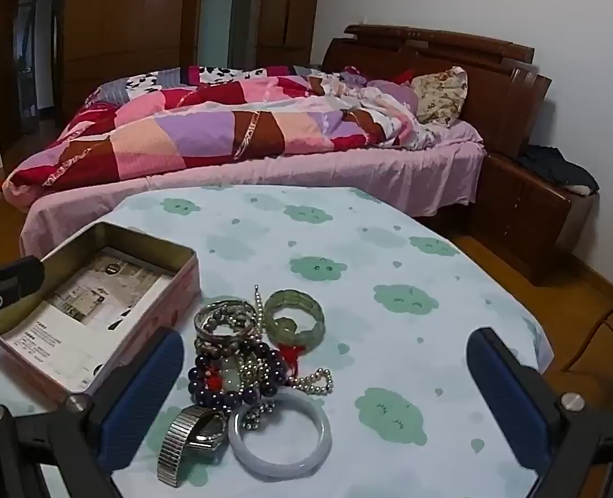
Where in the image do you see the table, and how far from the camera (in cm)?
(388, 255), 42.2 cm

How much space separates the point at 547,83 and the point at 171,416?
6.215ft

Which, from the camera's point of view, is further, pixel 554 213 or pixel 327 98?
pixel 327 98

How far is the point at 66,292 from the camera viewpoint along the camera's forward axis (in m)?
0.304

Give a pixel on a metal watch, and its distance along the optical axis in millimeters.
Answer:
(191, 435), 198 millimeters

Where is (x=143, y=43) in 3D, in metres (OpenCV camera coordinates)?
(-1.575, -1.920, 2.521)

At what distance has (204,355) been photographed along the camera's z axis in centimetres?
26.9

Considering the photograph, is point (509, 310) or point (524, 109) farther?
point (524, 109)

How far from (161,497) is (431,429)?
20.4 cm

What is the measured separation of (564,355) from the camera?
993 mm

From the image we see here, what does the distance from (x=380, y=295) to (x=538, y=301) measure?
132.3 centimetres

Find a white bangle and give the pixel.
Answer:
[280,432]

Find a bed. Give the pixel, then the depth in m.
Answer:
[244, 155], 1.058 m

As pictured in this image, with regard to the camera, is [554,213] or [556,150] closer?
[554,213]

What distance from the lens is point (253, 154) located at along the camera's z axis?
42.25 inches

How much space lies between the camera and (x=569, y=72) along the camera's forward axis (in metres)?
1.181

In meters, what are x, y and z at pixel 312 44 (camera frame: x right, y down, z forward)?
(0.046, -2.267, 3.287)

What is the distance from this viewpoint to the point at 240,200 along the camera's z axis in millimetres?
514

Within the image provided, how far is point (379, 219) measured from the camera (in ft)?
1.614

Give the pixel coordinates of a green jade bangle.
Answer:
(294,316)

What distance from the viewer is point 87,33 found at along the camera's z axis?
7.148 feet

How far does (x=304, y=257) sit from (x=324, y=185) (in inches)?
30.72
